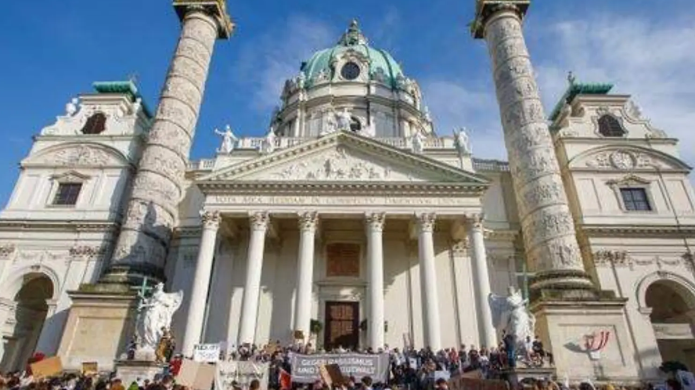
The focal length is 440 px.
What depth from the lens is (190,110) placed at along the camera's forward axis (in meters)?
23.7

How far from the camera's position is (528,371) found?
45.7 ft

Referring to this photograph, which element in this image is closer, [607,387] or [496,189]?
[607,387]

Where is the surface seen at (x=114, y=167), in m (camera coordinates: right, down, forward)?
(-13.04, -1.58, 24.71)

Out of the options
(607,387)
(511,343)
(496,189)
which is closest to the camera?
(607,387)

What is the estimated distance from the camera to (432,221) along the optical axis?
19.6m

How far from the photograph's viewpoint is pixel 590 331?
17.5 meters

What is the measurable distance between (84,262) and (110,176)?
493 cm

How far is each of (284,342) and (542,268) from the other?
1204cm

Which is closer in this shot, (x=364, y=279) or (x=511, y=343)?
(x=511, y=343)

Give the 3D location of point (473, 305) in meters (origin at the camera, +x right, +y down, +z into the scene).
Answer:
(5.95, 5.21, 21.37)

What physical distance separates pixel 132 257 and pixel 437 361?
13.7m

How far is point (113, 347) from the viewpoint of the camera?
18047 mm

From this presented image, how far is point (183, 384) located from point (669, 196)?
24.4 m

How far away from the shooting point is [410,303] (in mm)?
21912

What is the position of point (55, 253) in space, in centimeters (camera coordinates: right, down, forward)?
(-1484, 296, 2256)

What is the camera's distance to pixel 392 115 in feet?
112

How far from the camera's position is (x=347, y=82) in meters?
34.9

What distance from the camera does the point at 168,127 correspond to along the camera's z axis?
74.3ft

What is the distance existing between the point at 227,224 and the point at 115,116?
12.0 m

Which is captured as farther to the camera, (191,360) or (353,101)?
(353,101)

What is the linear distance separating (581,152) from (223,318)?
818 inches

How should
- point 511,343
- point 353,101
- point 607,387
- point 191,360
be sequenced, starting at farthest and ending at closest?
point 353,101
point 511,343
point 191,360
point 607,387
